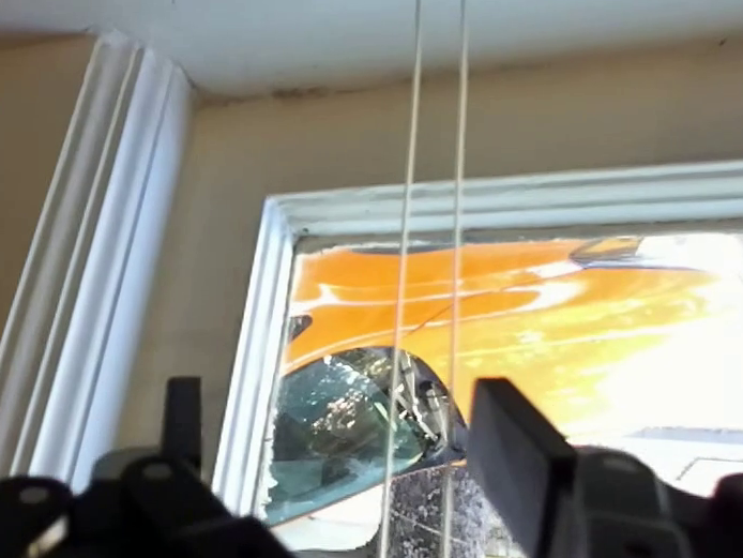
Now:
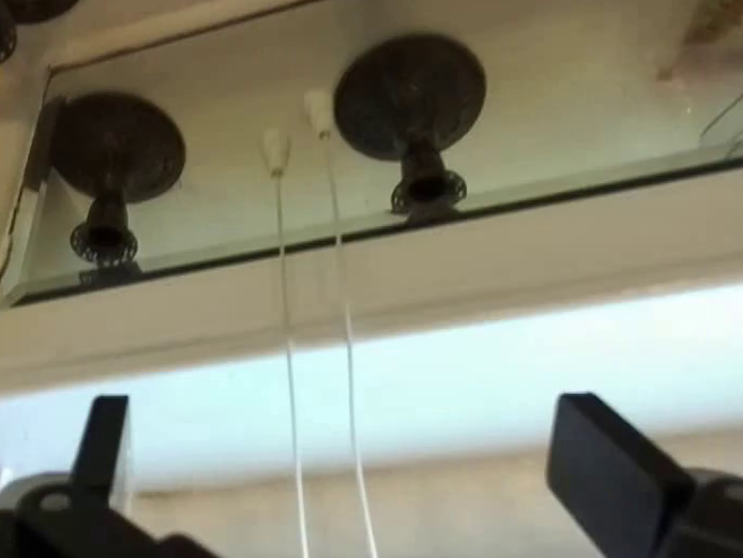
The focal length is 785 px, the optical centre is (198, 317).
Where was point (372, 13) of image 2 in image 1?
out of view
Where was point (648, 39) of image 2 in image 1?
out of view
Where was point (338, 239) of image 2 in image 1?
out of view
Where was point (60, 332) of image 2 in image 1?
out of view
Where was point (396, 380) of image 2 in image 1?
out of view
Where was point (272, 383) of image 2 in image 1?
out of view
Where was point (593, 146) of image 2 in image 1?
out of view
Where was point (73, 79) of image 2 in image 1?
out of view
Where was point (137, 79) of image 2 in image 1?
out of view
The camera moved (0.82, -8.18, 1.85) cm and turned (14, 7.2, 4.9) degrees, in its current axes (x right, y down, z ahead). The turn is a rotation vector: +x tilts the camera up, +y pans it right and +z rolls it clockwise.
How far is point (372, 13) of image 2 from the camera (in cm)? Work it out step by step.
In image 1: out of view, so can't triangulate
Depth ≈ 44.5 cm
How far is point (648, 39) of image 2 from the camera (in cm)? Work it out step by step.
In image 1: out of view, so can't triangulate
Depth ≈ 44.9 cm
